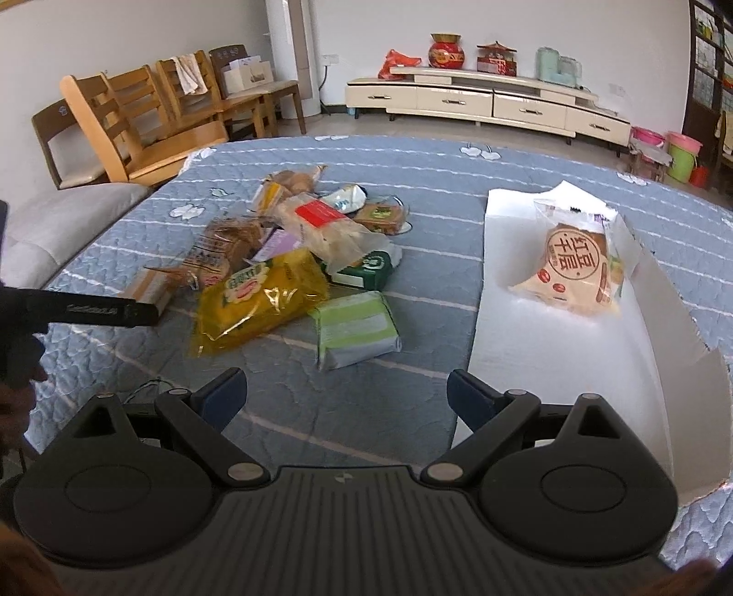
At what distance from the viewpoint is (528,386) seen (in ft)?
0.660

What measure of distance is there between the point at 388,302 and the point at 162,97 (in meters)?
2.148

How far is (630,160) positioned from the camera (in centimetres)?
156.5

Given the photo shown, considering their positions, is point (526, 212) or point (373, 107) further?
point (373, 107)

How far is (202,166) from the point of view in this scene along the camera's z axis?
60.2 cm

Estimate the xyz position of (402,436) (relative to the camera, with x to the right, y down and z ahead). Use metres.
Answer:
(0.027, 0.083, 0.190)

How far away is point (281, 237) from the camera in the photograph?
320 mm

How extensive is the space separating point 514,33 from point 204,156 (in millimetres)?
2459

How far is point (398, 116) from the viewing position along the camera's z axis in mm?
2528

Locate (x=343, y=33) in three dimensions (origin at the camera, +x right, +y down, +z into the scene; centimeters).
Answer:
(-12.0, -218.5, 223.1)

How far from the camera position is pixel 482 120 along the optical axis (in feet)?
7.080

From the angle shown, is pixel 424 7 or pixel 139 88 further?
pixel 424 7

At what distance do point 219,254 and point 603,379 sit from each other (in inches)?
13.32

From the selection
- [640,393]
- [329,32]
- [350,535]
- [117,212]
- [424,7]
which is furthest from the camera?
[329,32]

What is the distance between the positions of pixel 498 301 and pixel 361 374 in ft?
0.413

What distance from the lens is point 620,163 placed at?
1776 mm

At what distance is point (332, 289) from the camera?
0.279 metres
